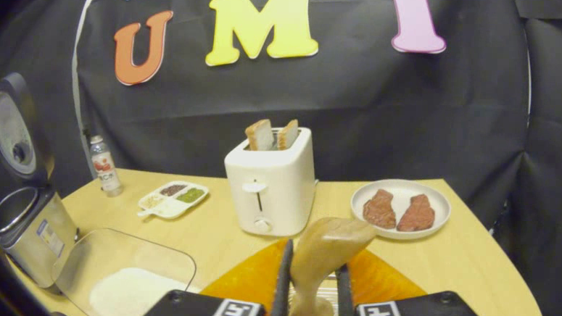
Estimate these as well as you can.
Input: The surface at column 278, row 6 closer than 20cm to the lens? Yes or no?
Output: No
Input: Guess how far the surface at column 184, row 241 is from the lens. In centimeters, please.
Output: 37.8cm
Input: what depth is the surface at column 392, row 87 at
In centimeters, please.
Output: 53.9cm
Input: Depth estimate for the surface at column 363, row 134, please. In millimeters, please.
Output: 602mm
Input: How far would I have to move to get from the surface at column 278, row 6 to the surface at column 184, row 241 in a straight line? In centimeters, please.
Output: 71.7cm
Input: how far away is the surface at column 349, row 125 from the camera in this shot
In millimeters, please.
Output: 601mm
